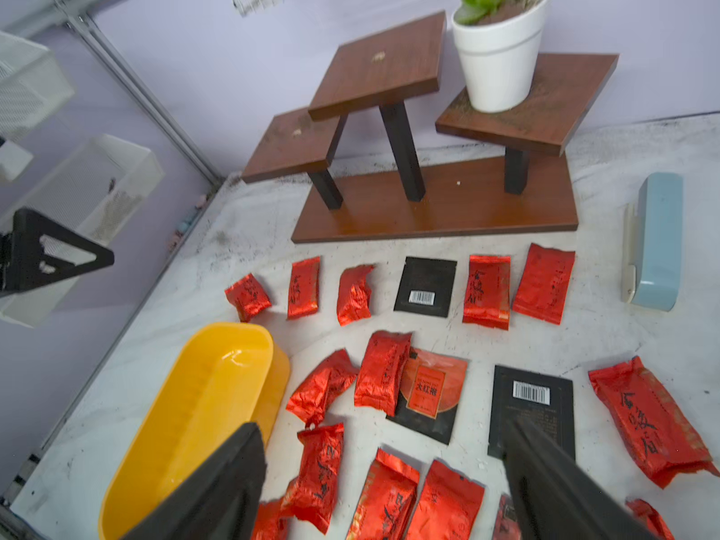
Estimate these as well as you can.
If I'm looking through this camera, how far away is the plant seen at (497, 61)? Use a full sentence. The estimated depth of the plant seen at (497, 61) from the camera is 11.2 inches.
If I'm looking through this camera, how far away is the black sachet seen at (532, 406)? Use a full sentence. The estimated depth of the black sachet seen at (532, 406) from the camera is 12.3 inches.
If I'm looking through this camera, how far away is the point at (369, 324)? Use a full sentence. The estimated depth of the point at (369, 324) from the camera is 17.5 inches.
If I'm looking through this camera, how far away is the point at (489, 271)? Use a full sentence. The estimated depth of the point at (489, 271) from the camera is 15.6 inches.
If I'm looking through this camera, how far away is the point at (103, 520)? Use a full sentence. The estimated depth of the point at (103, 520) from the camera is 14.3 inches.
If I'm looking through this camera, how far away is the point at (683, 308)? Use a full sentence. The estimated depth of the point at (683, 308) from the camera is 12.0 inches.
